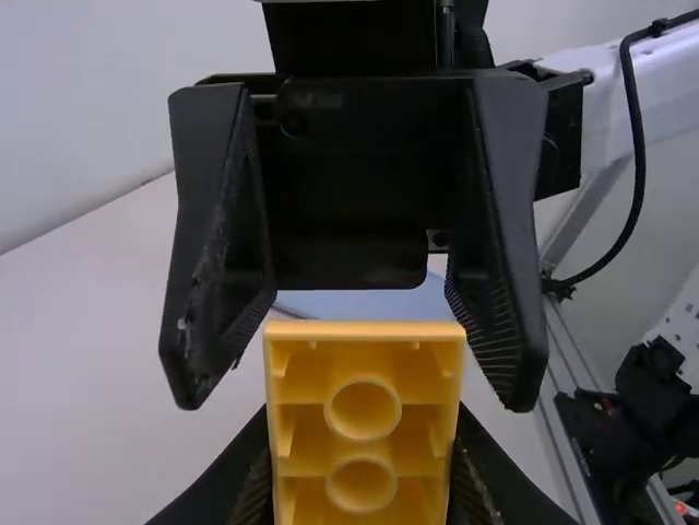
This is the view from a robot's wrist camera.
The gap from the gripper tips to the yellow block at (365, 421) is around 2cm.
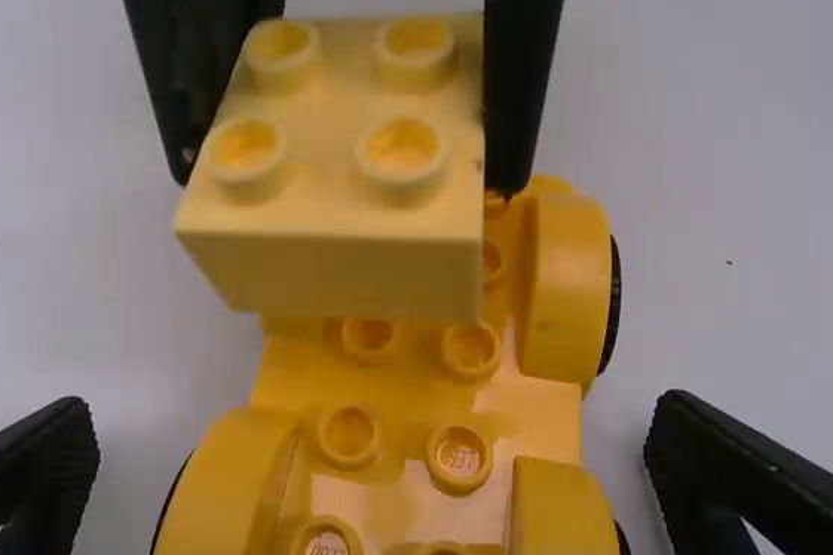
The gap from the gripper tips to the pale yellow block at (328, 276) is around 4cm.
